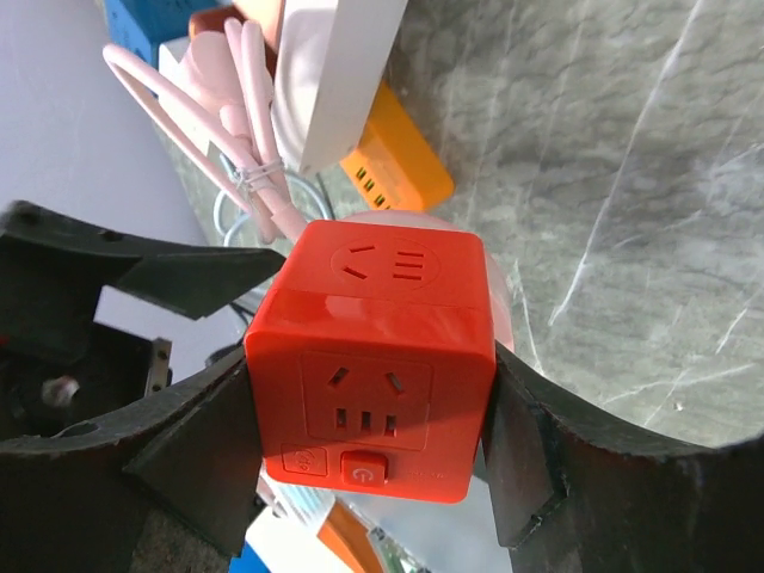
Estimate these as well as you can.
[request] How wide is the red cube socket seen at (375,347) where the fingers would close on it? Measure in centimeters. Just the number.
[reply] 5.7
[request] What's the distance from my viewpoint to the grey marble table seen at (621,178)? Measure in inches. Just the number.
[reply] 8.7
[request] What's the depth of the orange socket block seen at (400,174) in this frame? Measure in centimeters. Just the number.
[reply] 28.7
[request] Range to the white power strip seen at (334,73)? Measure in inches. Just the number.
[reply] 8.8
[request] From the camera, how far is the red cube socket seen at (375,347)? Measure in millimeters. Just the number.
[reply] 104
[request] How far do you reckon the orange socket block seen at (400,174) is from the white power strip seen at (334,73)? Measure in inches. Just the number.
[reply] 3.1
